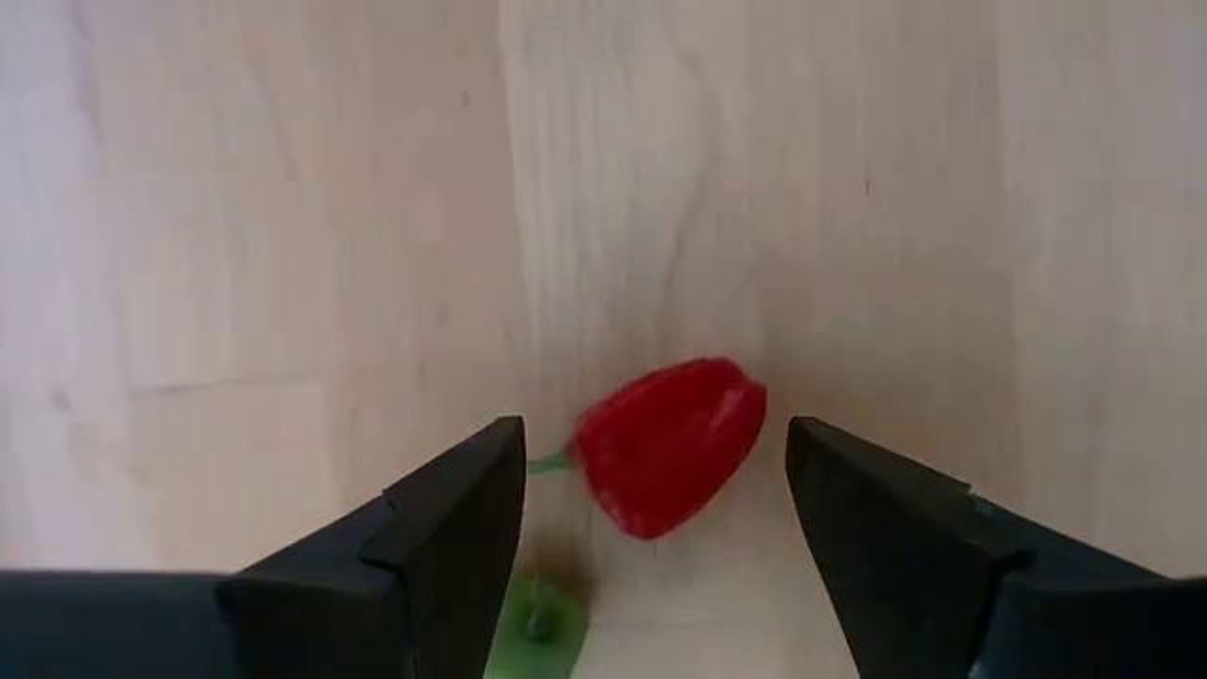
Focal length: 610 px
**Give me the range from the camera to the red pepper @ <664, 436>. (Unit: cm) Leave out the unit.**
10.5

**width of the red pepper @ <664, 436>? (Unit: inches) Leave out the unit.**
1.3

